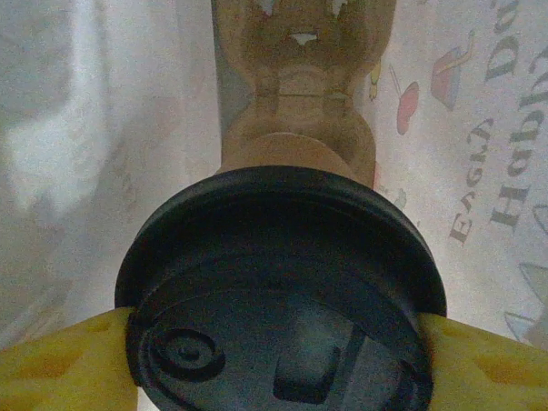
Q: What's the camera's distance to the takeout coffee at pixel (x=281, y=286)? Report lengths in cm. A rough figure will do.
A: 7cm from the camera.
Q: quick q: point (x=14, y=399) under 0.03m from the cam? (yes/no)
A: no
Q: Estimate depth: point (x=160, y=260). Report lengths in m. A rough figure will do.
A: The camera is 0.08m from point (x=160, y=260).
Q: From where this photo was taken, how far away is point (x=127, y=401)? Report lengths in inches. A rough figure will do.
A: 3in or so.
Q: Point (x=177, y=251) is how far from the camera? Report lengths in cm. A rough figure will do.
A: I'd say 8cm.
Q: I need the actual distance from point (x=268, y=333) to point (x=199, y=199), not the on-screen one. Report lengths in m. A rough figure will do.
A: About 0.03m, straight-line.
